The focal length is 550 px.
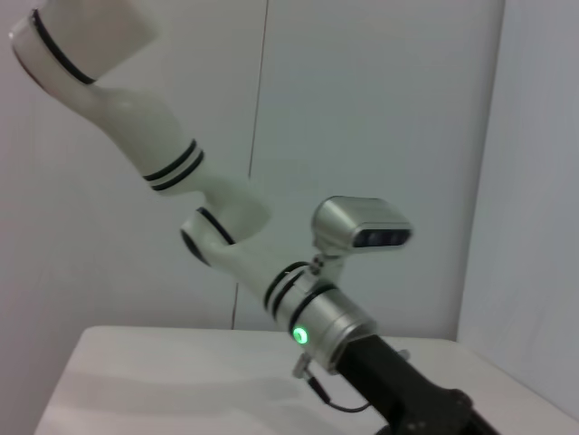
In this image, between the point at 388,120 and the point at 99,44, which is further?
the point at 388,120

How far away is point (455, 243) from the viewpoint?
2.806 ft

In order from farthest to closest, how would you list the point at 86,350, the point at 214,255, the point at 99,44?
the point at 86,350, the point at 214,255, the point at 99,44

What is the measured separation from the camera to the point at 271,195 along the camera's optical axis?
79.8 cm

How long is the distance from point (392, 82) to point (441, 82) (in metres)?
0.076

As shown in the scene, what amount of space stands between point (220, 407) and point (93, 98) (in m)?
0.338

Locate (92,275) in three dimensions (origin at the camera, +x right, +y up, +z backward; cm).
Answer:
(-28.5, -7.9, -77.4)

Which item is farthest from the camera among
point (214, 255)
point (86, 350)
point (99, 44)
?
point (86, 350)

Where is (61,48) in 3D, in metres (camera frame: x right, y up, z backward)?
(-0.170, 0.124, -0.402)

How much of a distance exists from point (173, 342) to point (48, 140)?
31.7 centimetres

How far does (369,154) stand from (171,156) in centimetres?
40.9

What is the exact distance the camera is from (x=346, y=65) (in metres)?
0.786

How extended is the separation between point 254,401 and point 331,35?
49.8 centimetres

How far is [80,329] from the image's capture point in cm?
78.3

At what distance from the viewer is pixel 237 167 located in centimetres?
78.3

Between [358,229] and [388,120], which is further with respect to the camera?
[388,120]

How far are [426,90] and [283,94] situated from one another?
213mm

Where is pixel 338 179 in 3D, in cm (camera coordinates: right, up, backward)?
(6.4, 5.8, -81.1)

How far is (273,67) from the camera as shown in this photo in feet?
2.523

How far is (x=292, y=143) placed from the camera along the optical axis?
0.791 meters

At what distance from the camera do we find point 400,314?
33.76 inches

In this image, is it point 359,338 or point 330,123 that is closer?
point 359,338

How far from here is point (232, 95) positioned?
76.5 centimetres
